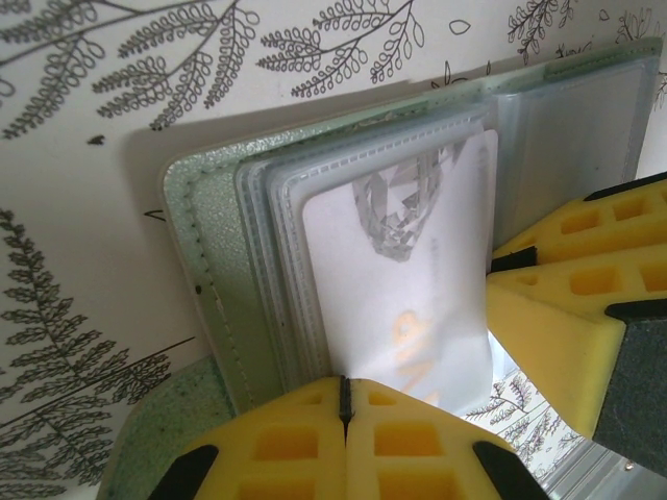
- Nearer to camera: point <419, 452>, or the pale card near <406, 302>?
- Point <419, 452>
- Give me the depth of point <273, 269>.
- 0.077 metres
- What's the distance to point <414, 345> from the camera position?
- 0.103 metres
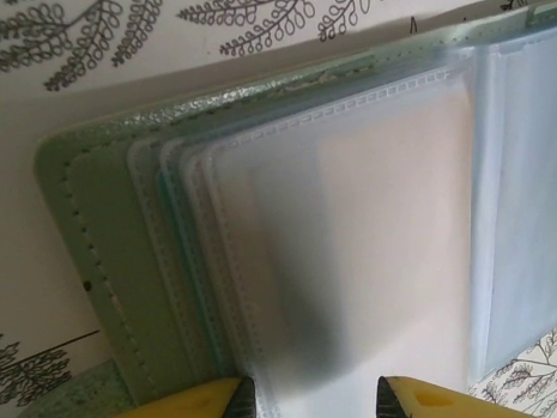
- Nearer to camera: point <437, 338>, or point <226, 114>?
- Point <226, 114>
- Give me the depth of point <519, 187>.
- 0.112 metres
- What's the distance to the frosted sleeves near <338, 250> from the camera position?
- 0.088 metres
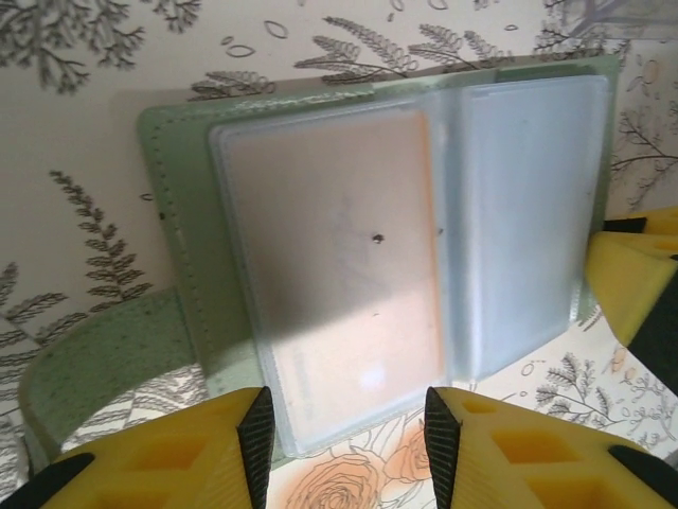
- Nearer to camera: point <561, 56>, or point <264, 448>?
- Point <264, 448>
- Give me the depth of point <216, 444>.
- 0.066 metres
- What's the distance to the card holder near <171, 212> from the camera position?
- 0.097 metres
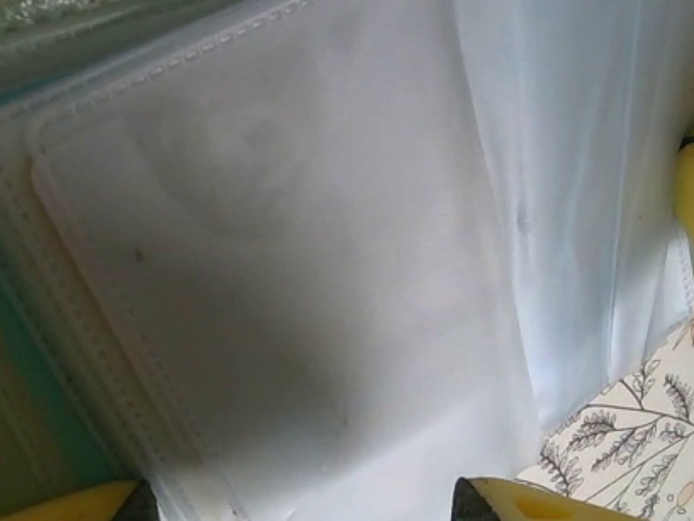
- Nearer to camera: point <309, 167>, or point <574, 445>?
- Point <309, 167>
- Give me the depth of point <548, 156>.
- 0.117 metres
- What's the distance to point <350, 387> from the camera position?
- 0.105 metres
